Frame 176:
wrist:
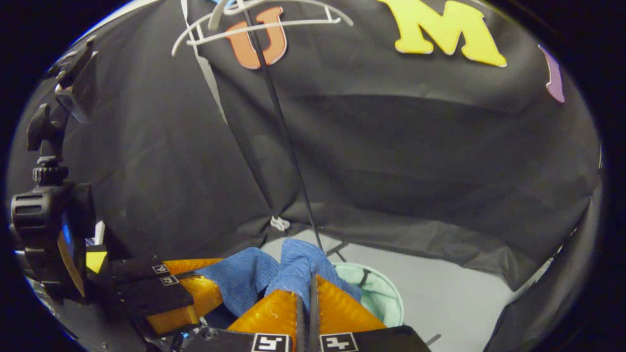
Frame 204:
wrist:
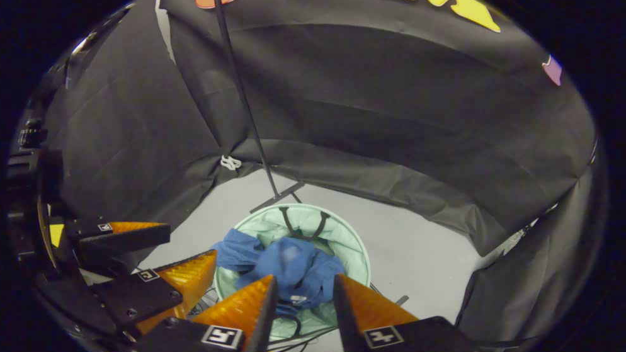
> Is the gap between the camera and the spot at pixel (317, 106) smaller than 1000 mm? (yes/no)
yes
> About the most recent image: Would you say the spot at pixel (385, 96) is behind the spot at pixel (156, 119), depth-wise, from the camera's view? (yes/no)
no
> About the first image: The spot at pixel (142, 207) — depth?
approx. 734 mm
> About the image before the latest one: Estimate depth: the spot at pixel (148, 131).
approx. 736 mm
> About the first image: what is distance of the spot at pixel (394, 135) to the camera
approx. 611 mm
